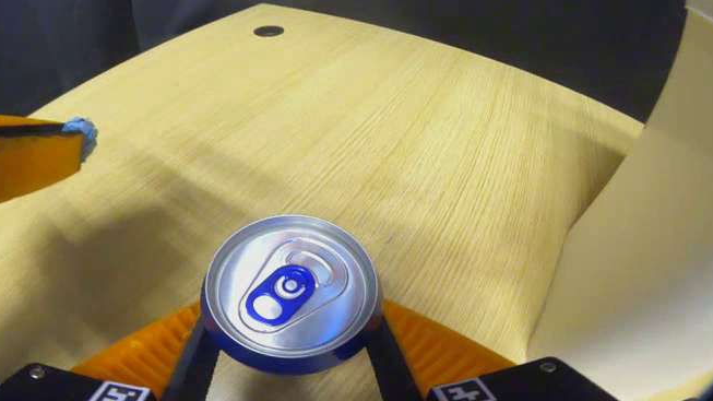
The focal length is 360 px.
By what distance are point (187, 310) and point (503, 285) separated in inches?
8.39

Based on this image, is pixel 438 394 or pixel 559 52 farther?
pixel 559 52

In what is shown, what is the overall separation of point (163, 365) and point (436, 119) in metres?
0.33

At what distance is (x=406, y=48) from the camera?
1.397ft

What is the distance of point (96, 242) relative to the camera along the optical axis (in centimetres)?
23.1

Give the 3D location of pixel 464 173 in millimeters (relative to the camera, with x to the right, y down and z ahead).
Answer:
(98, -25, 305)

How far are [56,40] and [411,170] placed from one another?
73.6cm

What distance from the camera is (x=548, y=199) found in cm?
29.3

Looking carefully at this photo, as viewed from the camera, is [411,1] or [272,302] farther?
[411,1]

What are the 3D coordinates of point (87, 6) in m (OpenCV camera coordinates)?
(-0.512, -0.425, 0.426)

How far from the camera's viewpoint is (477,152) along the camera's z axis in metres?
0.32

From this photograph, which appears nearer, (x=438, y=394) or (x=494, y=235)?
(x=438, y=394)

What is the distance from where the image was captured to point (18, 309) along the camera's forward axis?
173 millimetres

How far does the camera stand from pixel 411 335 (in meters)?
0.12

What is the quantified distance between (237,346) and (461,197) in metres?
0.23

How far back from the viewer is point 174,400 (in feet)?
0.23

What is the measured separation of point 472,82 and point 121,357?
1.446 ft

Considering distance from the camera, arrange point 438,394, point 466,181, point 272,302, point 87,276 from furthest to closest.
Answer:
1. point 466,181
2. point 87,276
3. point 272,302
4. point 438,394

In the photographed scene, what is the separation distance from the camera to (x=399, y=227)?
0.26 metres

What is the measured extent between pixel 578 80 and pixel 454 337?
17.76 inches

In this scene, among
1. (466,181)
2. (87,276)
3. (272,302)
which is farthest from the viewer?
(466,181)

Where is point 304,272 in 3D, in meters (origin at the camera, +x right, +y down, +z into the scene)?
(-0.018, 0.029, 0.120)

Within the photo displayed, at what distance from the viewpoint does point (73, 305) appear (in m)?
0.19
